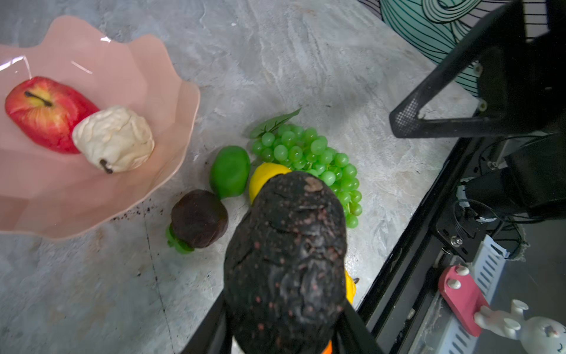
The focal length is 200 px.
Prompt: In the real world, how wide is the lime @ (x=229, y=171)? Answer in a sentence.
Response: The real width of the lime @ (x=229, y=171) is roughly 4.5 centimetres.

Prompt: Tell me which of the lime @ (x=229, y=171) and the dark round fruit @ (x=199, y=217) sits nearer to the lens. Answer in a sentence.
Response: Between the lime @ (x=229, y=171) and the dark round fruit @ (x=199, y=217), the lens is nearest to the dark round fruit.

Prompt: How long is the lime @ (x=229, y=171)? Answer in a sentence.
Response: At its longest, the lime @ (x=229, y=171) measures roughly 6.3 centimetres.

